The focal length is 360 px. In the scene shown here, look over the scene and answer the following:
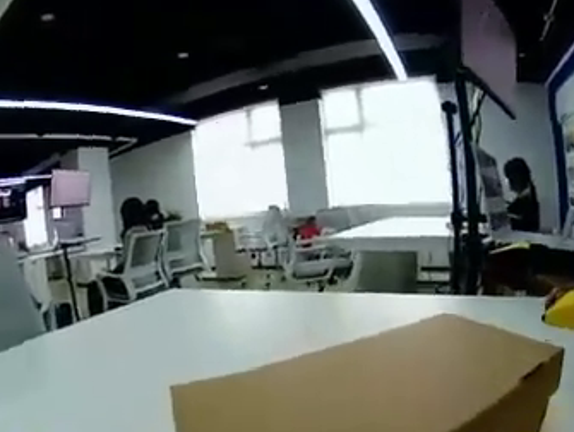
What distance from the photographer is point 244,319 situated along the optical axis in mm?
712

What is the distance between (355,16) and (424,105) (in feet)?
5.727

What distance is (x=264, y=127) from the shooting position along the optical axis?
5.459m

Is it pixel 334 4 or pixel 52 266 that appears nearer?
pixel 334 4

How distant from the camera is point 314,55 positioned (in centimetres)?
417.5

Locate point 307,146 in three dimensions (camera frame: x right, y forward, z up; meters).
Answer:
(0.301, 5.198, 1.017)

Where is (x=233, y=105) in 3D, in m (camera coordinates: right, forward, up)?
(-0.806, 5.495, 1.772)

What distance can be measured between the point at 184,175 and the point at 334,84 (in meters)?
2.771

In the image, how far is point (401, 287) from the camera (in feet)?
10.486

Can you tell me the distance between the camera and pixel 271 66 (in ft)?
14.337

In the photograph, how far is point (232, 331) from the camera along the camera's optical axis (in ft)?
2.097

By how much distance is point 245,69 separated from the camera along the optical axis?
4462 mm

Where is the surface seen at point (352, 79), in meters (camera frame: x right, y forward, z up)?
(0.919, 4.835, 1.965)

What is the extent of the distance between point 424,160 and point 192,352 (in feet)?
15.197

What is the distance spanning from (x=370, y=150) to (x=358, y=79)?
1030 millimetres

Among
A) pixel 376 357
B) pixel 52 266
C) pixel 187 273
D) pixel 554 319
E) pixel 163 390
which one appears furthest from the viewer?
pixel 52 266

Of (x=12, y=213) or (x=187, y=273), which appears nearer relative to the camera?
(x=12, y=213)

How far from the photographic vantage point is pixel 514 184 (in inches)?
85.48

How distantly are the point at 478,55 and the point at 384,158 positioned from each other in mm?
4182

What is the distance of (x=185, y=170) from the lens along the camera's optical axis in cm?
575.4

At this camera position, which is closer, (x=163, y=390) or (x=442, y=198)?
(x=163, y=390)

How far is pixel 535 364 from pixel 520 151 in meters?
4.782

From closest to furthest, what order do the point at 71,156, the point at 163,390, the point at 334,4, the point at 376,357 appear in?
the point at 376,357, the point at 163,390, the point at 334,4, the point at 71,156
